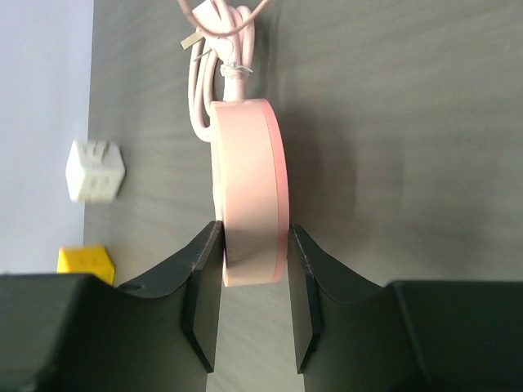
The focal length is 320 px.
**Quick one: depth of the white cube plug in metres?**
0.39 m

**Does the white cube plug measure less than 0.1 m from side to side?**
yes

